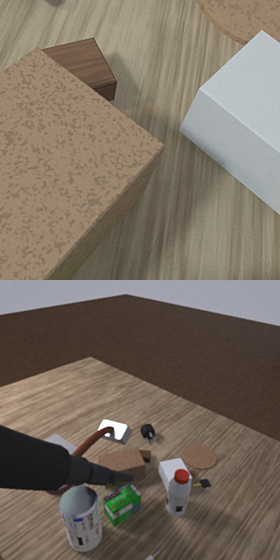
Question: Which has the larger depth value, the coaster located at <261, 4> or the block located at <86, 65>?
Answer: the coaster

Question: Which has the larger depth value, the box located at <33, 182> or the spot at <279, 172>?
Answer: the spot at <279, 172>

Question: Which has the larger depth value, the spot at <131, 175> or the spot at <182, 38>?
Answer: the spot at <182, 38>

Question: Which has the larger depth value, the spot at <148, 239> or the spot at <10, 99>?
Answer: the spot at <148, 239>

Question: How far away does the spot at <226, 148> sit from the point where this was shot, in inches?
Answer: 7.4 inches

Question: Need depth of the spot at <223, 83> from the camera. Answer in inches.
Answer: 6.9 inches

Question: Please compute the straight-line distance between the spot at <148, 239> and the coaster located at <261, 4>. Answer in inches.
Answer: 7.2 inches

